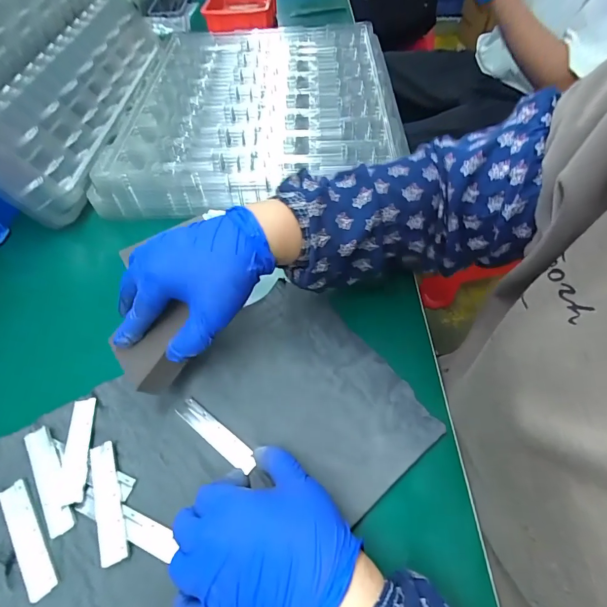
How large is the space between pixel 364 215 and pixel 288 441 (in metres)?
0.187

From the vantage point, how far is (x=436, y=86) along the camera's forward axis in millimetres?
989

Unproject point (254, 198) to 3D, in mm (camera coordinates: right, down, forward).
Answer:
(-58, -124, 435)

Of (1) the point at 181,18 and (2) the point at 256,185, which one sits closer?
(2) the point at 256,185

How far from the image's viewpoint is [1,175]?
0.383 metres

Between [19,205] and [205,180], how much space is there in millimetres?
204

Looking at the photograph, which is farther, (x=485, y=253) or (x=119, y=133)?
(x=119, y=133)

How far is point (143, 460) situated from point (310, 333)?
172 millimetres

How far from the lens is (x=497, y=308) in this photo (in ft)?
1.007

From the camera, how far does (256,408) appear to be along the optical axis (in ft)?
1.019

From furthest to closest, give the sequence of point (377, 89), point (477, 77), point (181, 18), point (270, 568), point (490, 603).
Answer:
point (477, 77) → point (181, 18) → point (377, 89) → point (490, 603) → point (270, 568)

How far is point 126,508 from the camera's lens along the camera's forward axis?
267 mm

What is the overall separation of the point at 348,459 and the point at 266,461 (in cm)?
6.5

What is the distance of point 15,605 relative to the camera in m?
0.235

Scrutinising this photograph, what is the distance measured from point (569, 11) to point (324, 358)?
31.72 inches

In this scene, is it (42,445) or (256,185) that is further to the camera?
(256,185)

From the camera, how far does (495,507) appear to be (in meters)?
0.243

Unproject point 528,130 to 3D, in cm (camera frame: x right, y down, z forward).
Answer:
(15.0, -11.6, 24.6)

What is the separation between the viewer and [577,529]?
0.179 meters

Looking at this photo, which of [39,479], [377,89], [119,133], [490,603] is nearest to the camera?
[490,603]

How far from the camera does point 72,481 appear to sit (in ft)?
0.910

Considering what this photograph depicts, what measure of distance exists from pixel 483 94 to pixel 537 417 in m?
0.846

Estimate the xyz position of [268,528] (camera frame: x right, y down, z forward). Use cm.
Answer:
(-2.0, 12.6, 20.7)
